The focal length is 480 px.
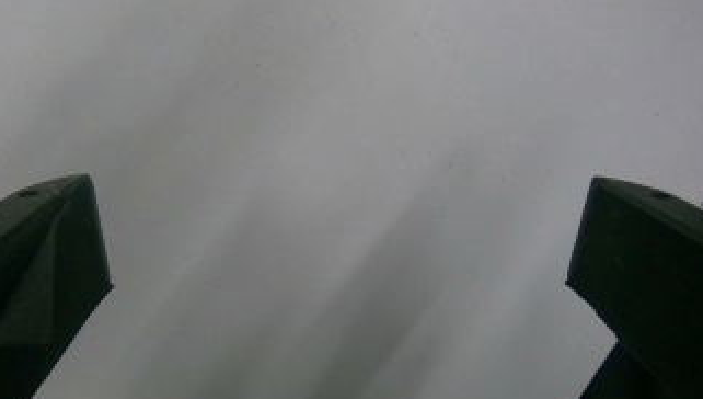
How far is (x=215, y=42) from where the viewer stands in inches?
5.14

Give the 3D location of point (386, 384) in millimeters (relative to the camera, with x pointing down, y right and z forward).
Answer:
(53, 10, 133)

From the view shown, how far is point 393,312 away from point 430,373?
2.1 centimetres

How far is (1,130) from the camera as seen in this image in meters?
0.121

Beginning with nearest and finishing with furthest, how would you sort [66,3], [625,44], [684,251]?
[684,251] < [66,3] < [625,44]

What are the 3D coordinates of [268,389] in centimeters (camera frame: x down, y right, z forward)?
(5.3, -2.3, 12.8)

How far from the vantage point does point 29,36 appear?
12.3cm

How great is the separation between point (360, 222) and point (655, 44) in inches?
4.11

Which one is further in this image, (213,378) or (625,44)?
(625,44)

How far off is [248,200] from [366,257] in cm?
3.7

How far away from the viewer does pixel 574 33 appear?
14.7cm

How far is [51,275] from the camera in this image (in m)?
0.068

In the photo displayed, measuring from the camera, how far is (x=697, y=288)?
7.0 centimetres

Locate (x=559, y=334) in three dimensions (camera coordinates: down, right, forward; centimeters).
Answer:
(4.0, 6.1, 14.2)

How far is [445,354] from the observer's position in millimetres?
136

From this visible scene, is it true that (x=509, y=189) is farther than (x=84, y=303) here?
Yes

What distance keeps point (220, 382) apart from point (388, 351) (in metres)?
0.048

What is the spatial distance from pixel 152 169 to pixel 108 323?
0.142 ft

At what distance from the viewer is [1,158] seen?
0.120 metres

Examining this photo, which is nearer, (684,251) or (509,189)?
(684,251)

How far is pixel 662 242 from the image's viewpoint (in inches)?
2.96

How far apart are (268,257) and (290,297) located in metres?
0.013

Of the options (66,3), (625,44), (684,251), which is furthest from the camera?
(625,44)
